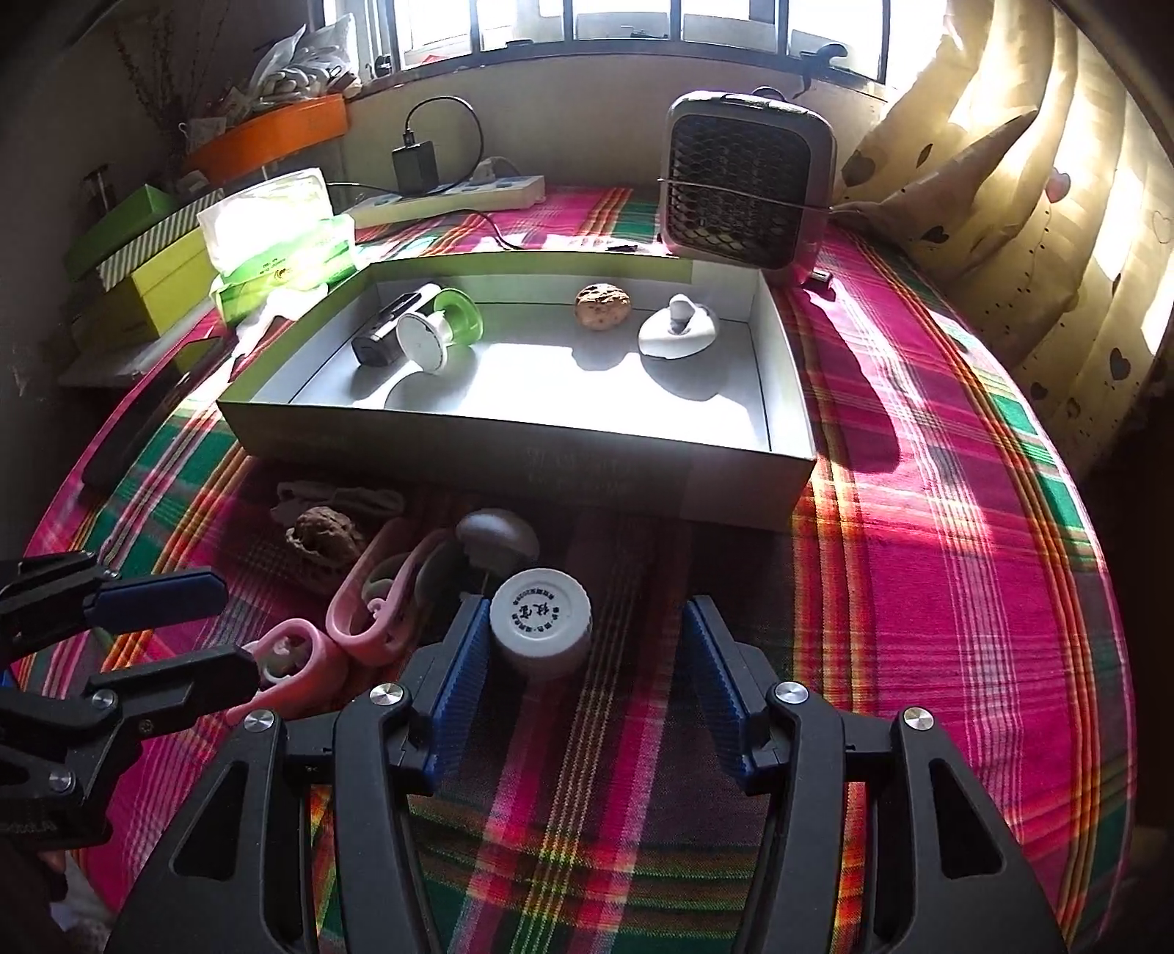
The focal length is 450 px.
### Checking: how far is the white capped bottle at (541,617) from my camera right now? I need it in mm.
Approximately 112 millimetres.

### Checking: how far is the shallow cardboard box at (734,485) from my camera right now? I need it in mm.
Approximately 130 millimetres.

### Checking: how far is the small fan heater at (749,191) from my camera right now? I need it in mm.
Approximately 223 millimetres.

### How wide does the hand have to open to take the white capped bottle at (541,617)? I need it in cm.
Just about 2.6 centimetres.

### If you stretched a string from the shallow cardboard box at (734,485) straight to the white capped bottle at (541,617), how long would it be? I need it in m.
It comes to 0.068 metres.

